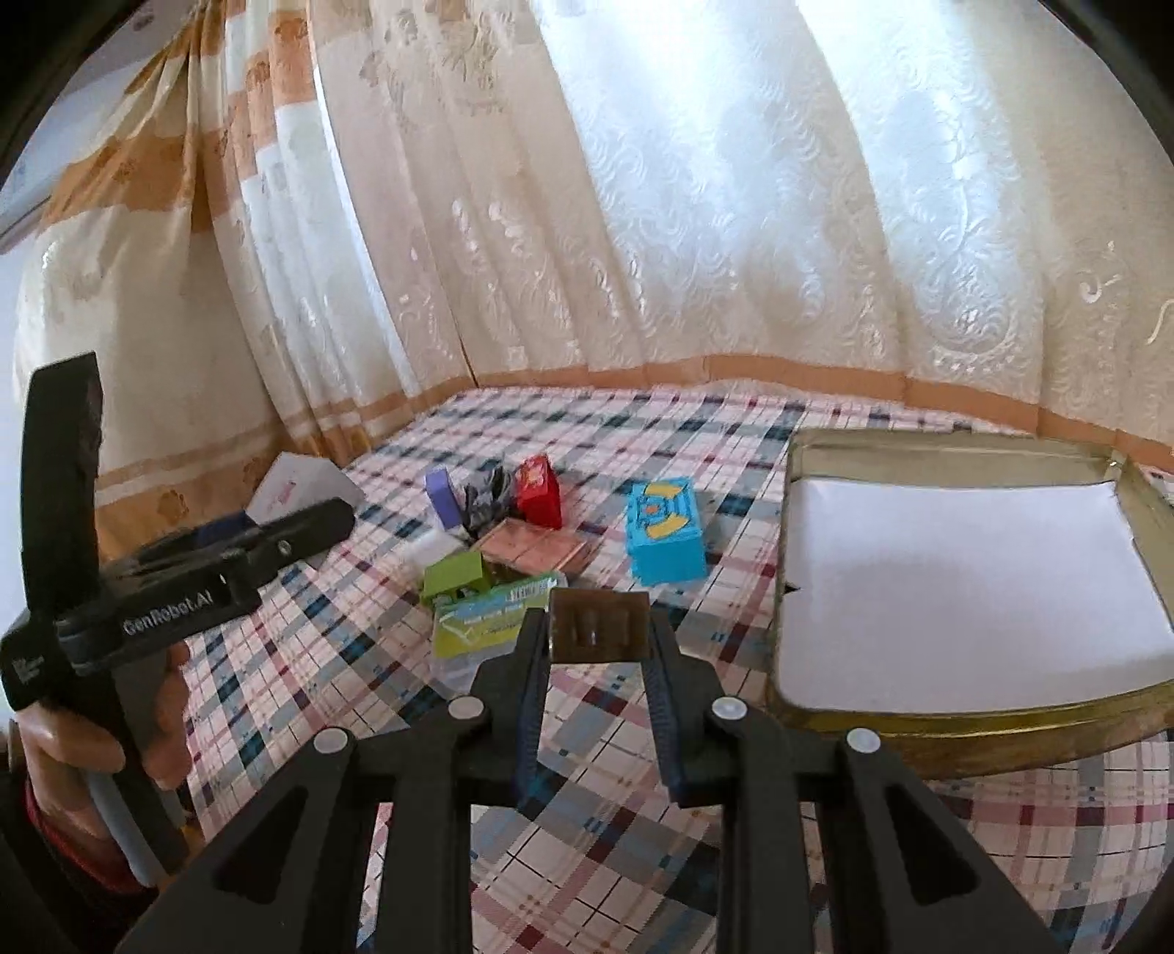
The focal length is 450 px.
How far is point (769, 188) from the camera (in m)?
0.307
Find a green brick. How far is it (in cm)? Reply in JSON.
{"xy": [454, 576], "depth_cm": 25.5}
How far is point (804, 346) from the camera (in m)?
0.384
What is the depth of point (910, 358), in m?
0.324
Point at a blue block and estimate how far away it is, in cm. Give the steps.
Pixel: (665, 535)
Edges: (624, 539), (703, 527)
Apparent size = √((703 - 624)² + (539 - 527)²) = 80 px
Physical size ≈ 4.5 cm
Distance = focal length · physical size / apparent size = 450 · 4.5 / 80 = 25.3 cm
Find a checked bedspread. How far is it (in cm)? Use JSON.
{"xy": [601, 828], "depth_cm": 14.4}
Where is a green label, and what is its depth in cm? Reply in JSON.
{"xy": [487, 613], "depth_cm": 23.1}
